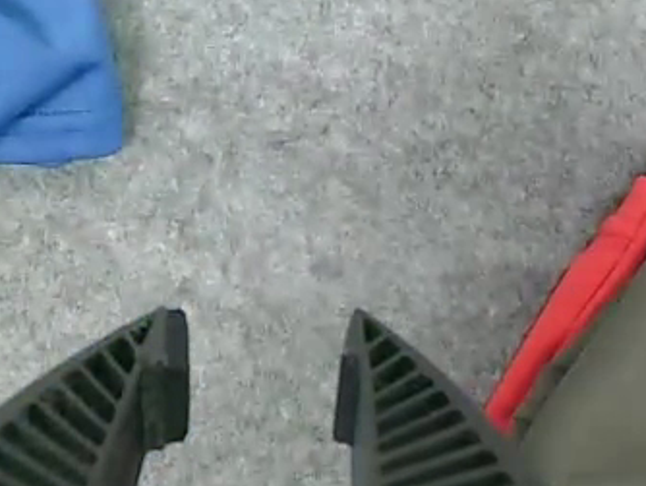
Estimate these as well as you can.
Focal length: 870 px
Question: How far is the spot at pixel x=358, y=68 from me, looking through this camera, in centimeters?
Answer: 33.1

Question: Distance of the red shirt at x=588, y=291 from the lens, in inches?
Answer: 12.9

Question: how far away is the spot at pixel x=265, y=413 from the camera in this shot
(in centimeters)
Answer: 31.6

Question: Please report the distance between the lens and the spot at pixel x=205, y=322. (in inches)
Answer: 12.3

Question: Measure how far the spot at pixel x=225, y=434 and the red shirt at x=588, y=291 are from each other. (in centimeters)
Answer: 14.1

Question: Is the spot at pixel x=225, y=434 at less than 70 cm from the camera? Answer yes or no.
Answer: yes

